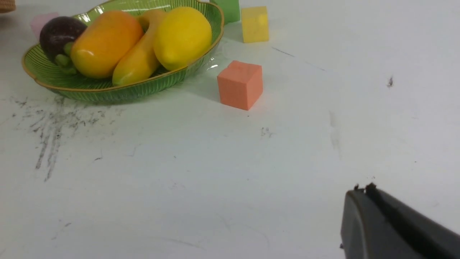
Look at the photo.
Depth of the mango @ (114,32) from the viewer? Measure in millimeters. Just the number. 379
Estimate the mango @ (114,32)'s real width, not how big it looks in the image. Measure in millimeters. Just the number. 52
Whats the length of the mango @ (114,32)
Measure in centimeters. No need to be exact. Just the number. 10
